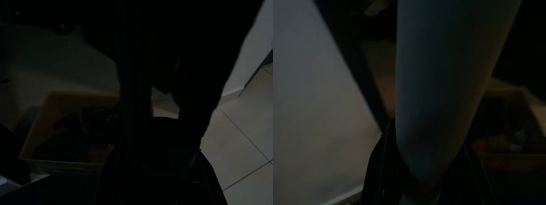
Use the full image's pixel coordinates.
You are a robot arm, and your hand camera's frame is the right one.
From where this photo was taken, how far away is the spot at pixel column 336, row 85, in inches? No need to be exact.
Approx. 12in.
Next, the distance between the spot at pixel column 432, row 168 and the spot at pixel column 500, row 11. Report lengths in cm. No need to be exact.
Approx. 6cm.
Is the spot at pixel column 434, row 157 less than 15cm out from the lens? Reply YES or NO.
YES.
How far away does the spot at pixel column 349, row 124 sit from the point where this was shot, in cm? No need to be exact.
Approx. 39cm.
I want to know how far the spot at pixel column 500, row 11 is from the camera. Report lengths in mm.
Approx. 42mm.
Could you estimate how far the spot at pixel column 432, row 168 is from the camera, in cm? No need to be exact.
Approx. 7cm.
